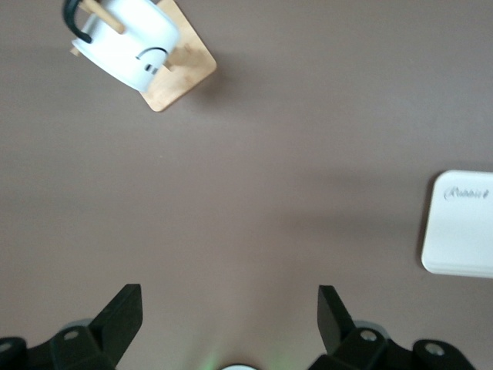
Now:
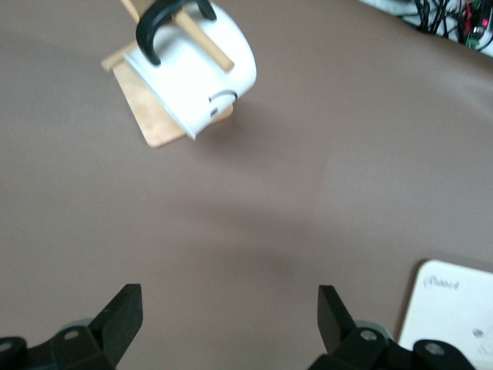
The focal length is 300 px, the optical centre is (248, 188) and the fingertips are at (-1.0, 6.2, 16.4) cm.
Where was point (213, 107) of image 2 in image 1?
[145, 64]
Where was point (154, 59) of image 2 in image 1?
[85, 38]
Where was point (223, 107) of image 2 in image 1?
[157, 61]
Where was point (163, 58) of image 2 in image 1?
[94, 36]
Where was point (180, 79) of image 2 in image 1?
[110, 49]
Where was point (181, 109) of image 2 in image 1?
[119, 71]
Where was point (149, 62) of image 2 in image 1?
[85, 42]
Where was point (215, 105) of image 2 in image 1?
[146, 62]
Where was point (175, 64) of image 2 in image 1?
[103, 38]
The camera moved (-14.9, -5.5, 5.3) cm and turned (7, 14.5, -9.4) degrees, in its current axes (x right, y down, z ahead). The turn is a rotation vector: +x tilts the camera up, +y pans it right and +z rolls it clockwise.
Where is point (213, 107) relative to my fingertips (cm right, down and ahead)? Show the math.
In image 1: (145, 64)
Lens distortion: small
Without the rotation = (145, 64) rotated by (-7, -14.5, 9.4) degrees = (80, 71)
Parallax in x = 80 - 213 = -133 px
Pixels from centre = 80 - 248 = -168 px
Depth = (focal length * move right - pixels from centre * move ahead) / parallax = (300 * (-14.9) - (-168) * 5.3) / (-133) = (-4470 - (-890.4)) / (-133) = -3579.6 / (-133) = 26.9 cm
Right of the camera = (x - centre x) * depth / focal length = (213 - 248) * 26.9 / 300 = -3.1 cm
Down from the camera = (y - centre y) * depth / focal length = (107 - 188) * 26.9 / 300 = -7.3 cm
Offset = (right, down, depth) - fingertips = (-3.1, -7.3, 26.9) - (-1.0, 6.2, 16.4) = (-2.1, -13.5, 10.5) cm
Between the fingers? no
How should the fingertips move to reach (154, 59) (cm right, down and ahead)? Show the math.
In image 1: (85, 38)
Lens distortion: small
Without the rotation = (85, 38) rotated by (-7, -14.5, 9.4) degrees = (14, 26)
Parallax in x = 14 - 154 = -140 px
Pixels from centre = 14 - 248 = -234 px
Depth = (focal length * move right - pixels from centre * move ahead) / parallax = (300 * (-14.9) - (-234) * 5.3) / (-140) = (-4470 - (-1240.2)) / (-140) = -3229.8 / (-140) = 23.1 cm
Right of the camera ~ -7.4 cm
Down from the camera ~ -10.0 cm
Offset = (right, down, depth) - fingertips = (-7.4, -10.0, 23.1) - (-1.0, 6.2, 16.4) = (-6.4, -16.2, 6.7) cm
Between the fingers? no
